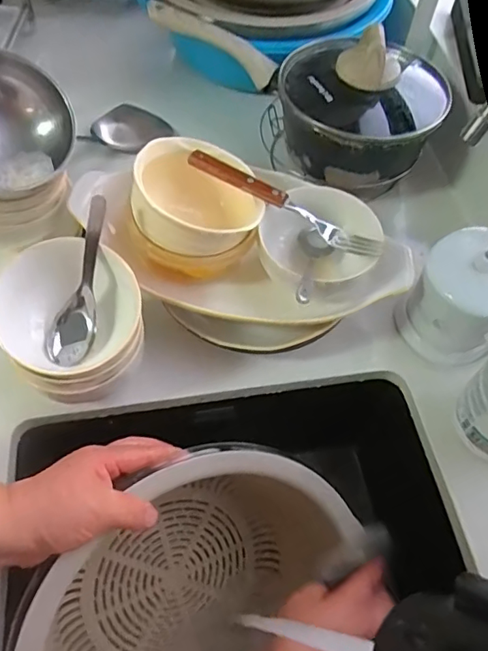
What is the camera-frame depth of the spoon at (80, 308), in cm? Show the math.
Edge pixels: (106, 202), (51, 362)
Real size parallel to the image plane ≈ 13.8 cm
Size in pixels = √((106 − 51)² + (362 − 202)²) = 169 px
Focal length ≈ 520 px
Distance from the camera = focal length × real size ÷ size in pixels = 520 × 13.8 ÷ 169 = 42.5 cm
